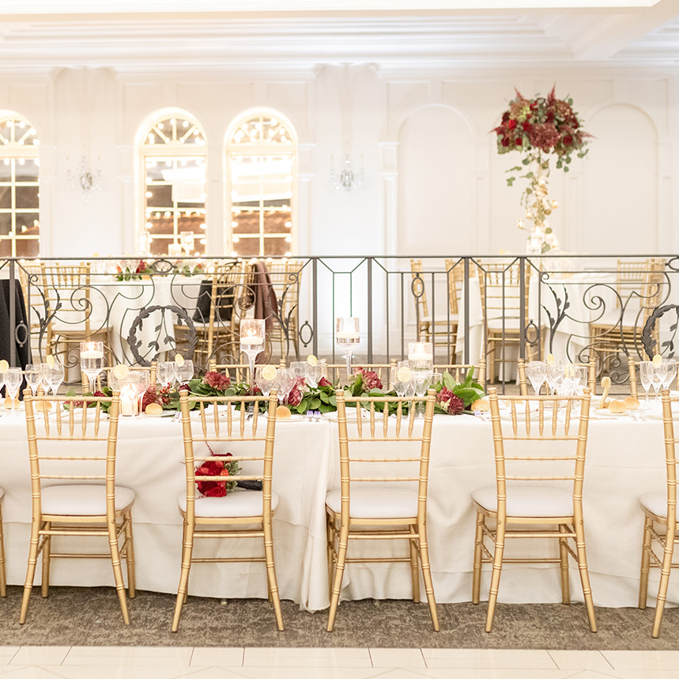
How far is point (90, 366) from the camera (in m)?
4.441
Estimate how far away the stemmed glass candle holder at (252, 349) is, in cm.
454.3
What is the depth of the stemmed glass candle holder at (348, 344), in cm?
457.8
